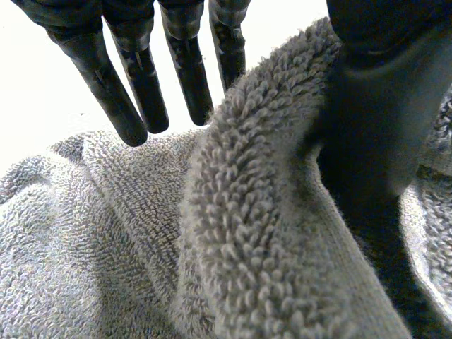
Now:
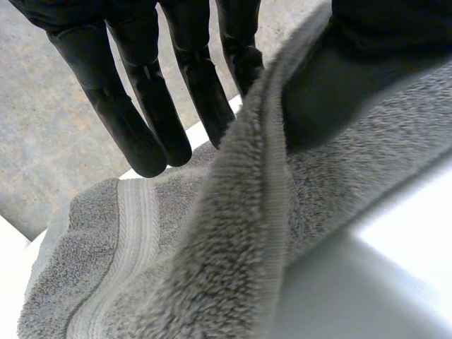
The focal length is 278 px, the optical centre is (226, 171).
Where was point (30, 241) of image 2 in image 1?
out of view
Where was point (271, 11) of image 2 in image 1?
[248, 59]
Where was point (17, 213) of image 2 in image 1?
out of view
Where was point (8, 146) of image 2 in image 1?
out of view
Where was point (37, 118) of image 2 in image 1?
out of view
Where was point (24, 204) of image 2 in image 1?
out of view
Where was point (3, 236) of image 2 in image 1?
out of view
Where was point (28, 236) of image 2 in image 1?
out of view
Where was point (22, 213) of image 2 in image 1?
out of view
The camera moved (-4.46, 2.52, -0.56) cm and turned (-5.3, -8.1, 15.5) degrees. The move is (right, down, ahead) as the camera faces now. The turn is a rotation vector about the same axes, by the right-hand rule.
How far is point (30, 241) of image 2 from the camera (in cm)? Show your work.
Same point in image 1: out of view, so can't triangulate
Depth by eye ≈ 62.8 cm
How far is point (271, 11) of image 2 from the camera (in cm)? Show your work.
Same point in image 1: (248, 59)
Lens distortion: small
With the camera's turn undone = (248, 59) rotated by (5.3, 8.1, -15.5) degrees = (253, 19)
Shift in x = 253 − 271 = -18 px
Pixels from centre = 253 − 226 = 27 px
Depth = (focal length × move right − pixels from centre × move ahead) ÷ shift = (278 × (-4.46) − 27 × (-0.56)) ÷ (-18) = (-1239.88 − (-15.12)) ÷ (-18) = -1224.76 ÷ (-18) = 68.0 cm
